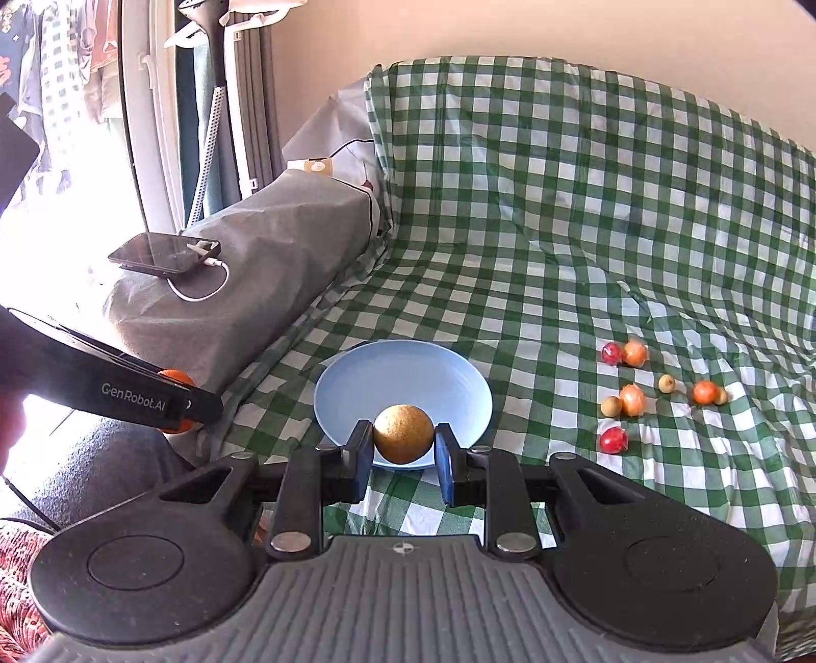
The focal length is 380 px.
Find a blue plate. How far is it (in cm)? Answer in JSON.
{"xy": [375, 376], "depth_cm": 47.2}
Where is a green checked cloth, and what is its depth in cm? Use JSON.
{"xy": [565, 210], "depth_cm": 67.8}
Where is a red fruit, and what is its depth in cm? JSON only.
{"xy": [613, 440], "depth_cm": 37.2}
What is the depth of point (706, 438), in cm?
37.7
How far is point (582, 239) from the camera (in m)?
0.683
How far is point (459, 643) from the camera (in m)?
0.036
